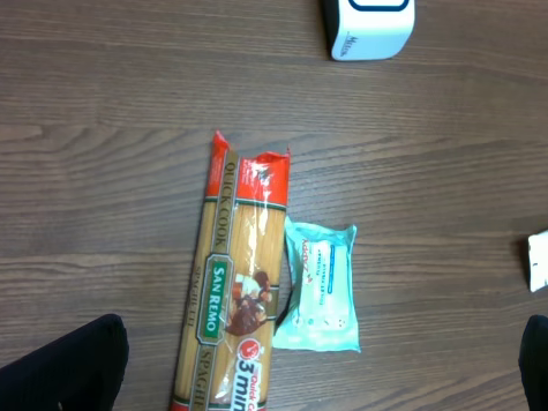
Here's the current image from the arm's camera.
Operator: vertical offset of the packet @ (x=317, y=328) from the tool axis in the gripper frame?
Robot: Down: 0.192 m
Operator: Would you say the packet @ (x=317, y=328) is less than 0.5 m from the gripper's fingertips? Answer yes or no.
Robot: Yes
